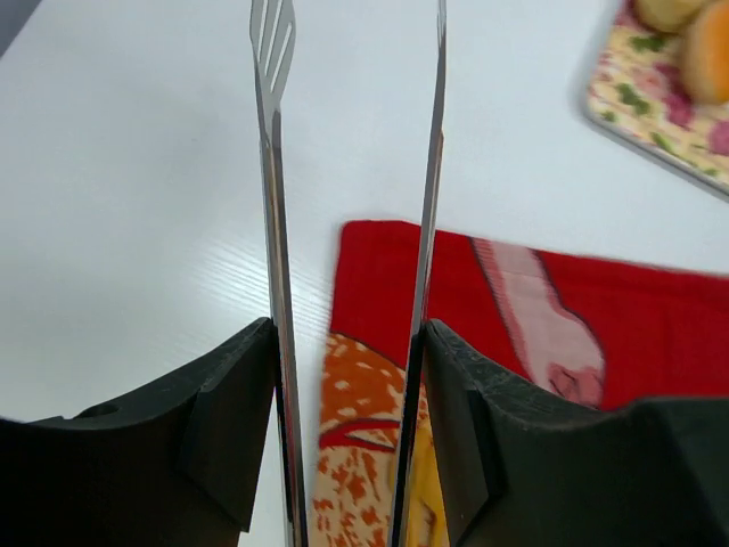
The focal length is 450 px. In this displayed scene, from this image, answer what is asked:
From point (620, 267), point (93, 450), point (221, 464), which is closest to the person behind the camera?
point (93, 450)

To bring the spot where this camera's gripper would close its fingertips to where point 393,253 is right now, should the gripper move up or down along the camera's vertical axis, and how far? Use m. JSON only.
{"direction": "up", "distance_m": 0.036}

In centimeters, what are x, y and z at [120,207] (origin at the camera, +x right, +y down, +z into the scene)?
(-18.3, -5.3, 32.7)

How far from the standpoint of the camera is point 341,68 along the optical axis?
1.206 feet

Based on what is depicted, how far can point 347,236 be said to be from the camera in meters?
0.334

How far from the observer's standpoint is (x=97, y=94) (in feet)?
1.114

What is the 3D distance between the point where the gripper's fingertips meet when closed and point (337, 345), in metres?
0.173

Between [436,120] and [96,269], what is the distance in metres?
0.286

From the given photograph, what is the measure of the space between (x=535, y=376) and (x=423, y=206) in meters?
0.157

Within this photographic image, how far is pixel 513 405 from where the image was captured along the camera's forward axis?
77 mm

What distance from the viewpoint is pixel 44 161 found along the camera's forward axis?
326mm

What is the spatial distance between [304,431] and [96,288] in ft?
0.590

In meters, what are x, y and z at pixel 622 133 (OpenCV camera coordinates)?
(0.222, -0.127, 0.384)

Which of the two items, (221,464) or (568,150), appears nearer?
(221,464)

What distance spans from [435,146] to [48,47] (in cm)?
31.2

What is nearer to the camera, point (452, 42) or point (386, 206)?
point (386, 206)

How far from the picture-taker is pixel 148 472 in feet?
0.208

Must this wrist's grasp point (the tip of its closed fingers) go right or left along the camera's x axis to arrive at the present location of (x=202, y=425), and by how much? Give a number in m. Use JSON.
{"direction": "left", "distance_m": 0.025}

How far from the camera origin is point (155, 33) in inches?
13.93

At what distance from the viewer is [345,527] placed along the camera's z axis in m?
0.302

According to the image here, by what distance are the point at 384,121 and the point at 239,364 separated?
0.301 m

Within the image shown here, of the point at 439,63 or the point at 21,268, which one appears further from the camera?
the point at 439,63

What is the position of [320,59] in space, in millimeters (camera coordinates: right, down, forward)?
(-39, -182, 367)

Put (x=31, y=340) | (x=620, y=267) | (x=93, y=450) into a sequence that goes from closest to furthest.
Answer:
(x=93, y=450) < (x=31, y=340) < (x=620, y=267)

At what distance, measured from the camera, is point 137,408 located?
7.6cm

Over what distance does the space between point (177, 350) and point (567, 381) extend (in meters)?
0.291

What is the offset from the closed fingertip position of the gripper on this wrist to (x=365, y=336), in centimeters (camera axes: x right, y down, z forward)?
(0.4, 2.5, 17.2)
